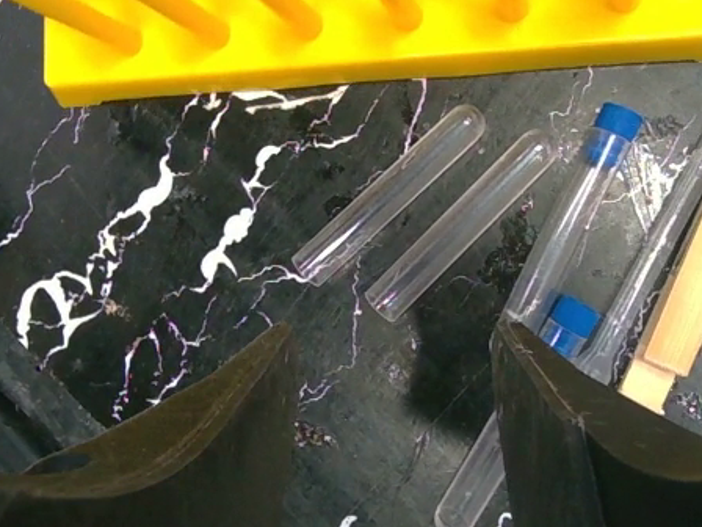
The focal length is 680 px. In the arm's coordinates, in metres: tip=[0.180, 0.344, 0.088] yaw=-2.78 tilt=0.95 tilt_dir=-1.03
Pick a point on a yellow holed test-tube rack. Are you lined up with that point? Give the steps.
Yellow holed test-tube rack: at (683, 21)
Where the gripper would land if it went straight down: (448, 318)
Offset right in the picture ≈ 0.069 m
Offset up in the picture ≈ 0.082 m
Picture right, in the arm's axes = (cos(yaw), sin(yaw)) = (cos(-2.78), sin(-2.78)) = (-0.935, -0.354)
Picture up, in the arm's axes = (-sin(yaw), cos(yaw)) = (0.354, -0.935)
Move = offset right · picture right + offset up · picture up = 0.069 · (-0.935, -0.354) + 0.082 · (0.354, -0.935) = (-0.035, -0.101) m
New position = tip + move = (0.180, 0.344) + (-0.035, -0.101) = (0.145, 0.243) m
Length of the move = √((-0.035)² + (-0.101)²) = 0.107 m
Lined up (within 0.02 m)? 0.107 ≥ 0.02, so no
